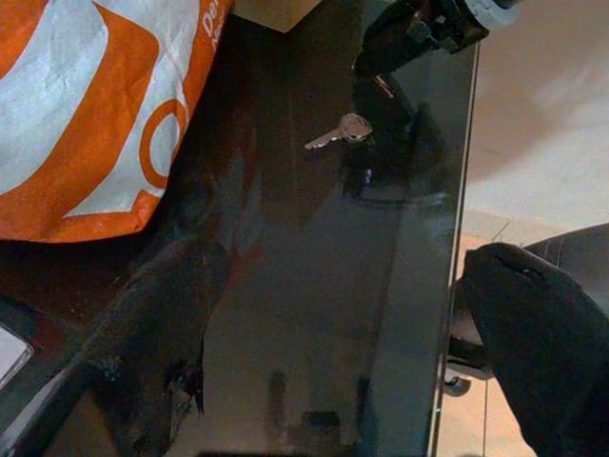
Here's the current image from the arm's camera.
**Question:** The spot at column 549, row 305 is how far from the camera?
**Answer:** Around 2.8 inches

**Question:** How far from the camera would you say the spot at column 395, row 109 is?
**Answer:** Around 13.0 inches

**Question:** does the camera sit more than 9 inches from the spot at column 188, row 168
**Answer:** Yes

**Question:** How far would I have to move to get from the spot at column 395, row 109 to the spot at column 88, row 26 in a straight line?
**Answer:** Around 9.2 inches

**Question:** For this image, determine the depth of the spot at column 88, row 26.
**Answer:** Around 7.1 inches

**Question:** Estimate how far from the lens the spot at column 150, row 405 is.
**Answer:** Around 2.6 inches

